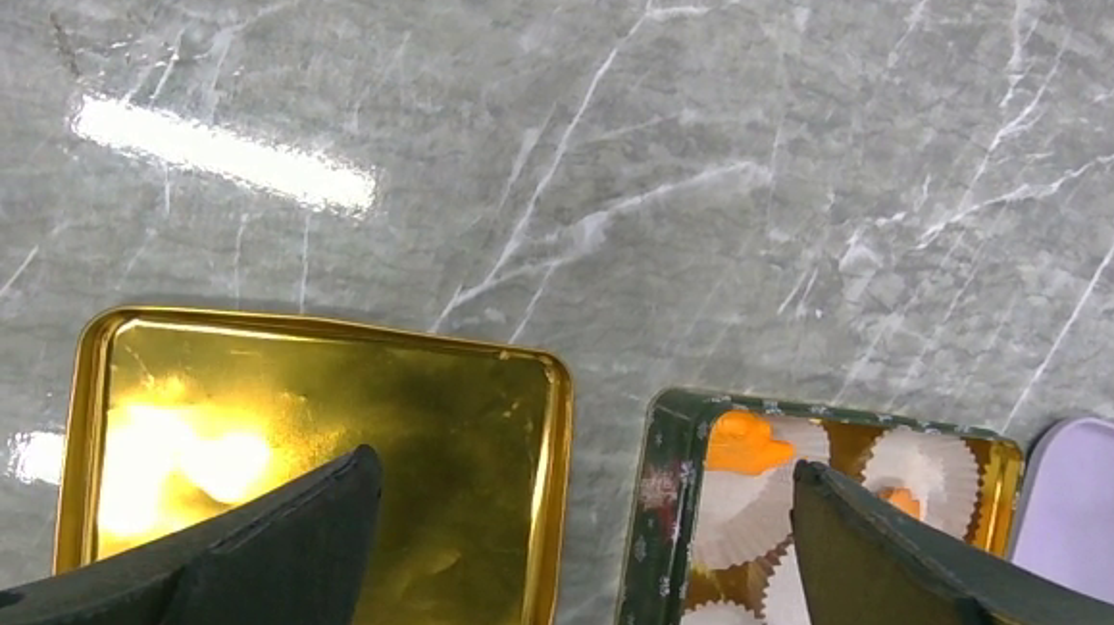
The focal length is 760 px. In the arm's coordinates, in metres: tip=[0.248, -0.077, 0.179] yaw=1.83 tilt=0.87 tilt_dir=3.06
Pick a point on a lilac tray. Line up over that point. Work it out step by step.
Lilac tray: at (1084, 537)
Spot straight below the gripper: (445, 396)
Gap right in the picture: about 0.373 m
Gap up in the picture: about -0.091 m
Picture right, in the arm's axes = (cos(yaw), sin(yaw)) = (cos(1.83), sin(1.83)) = (-0.256, 0.967)
Picture up, in the arm's axes = (-sin(yaw), cos(yaw)) = (-0.967, -0.256)
Move = gap right * picture right + gap up * picture up = 0.373 * (-0.256, 0.967) + (-0.091) * (-0.967, -0.256) = (-0.007, 0.384) m
Goal = tip + move = (0.248, -0.077) + (-0.007, 0.384) = (0.241, 0.307) m
Distance to move = sqrt((-0.007)^2 + 0.384^2) = 0.384 m
Already lined up (within 0.02 m)? 0.384 >= 0.02, so no
